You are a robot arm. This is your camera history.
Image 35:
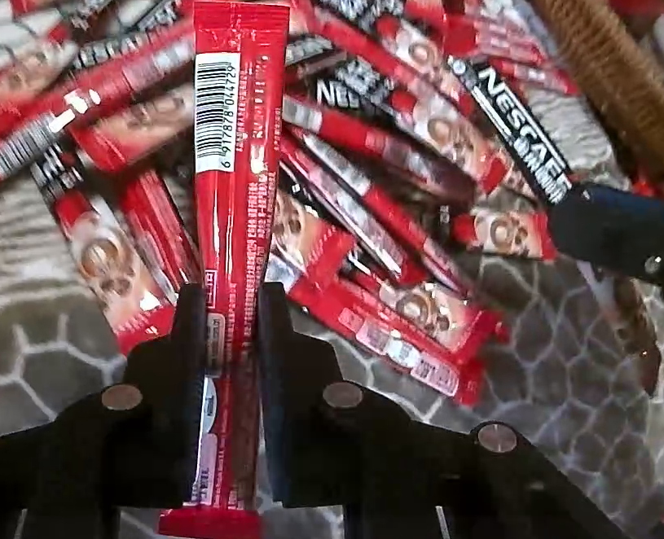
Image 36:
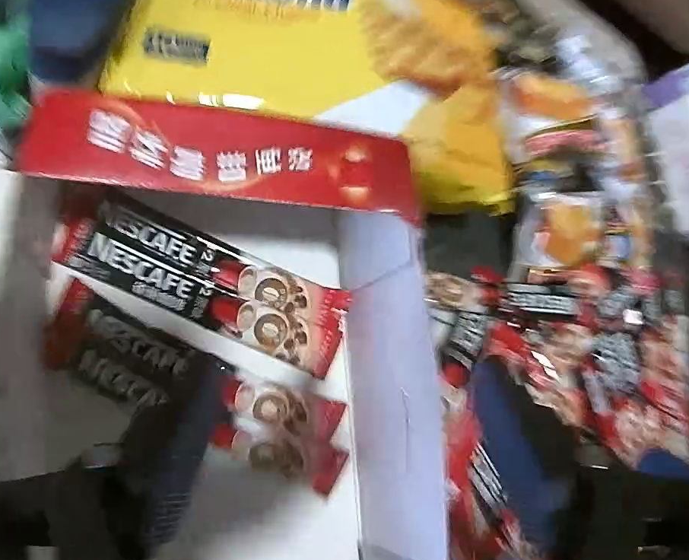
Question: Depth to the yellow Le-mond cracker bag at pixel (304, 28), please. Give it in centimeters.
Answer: Looks like 19.1 cm.

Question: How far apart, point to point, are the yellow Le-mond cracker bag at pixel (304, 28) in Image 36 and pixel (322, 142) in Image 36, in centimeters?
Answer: About 6.7 cm, straight-line.

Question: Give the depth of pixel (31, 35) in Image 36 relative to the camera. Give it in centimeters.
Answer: I'd say 13.1 cm.

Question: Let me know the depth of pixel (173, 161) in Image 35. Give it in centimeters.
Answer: It's 19.7 cm away.

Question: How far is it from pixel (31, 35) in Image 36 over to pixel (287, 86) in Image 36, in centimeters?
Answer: Looks like 10.9 cm.

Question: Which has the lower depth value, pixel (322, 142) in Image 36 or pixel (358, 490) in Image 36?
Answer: Should be pixel (322, 142) in Image 36.

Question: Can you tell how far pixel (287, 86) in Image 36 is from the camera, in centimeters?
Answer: Maybe 18.1 cm.

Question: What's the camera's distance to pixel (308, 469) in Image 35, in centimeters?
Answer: 7.4 cm.

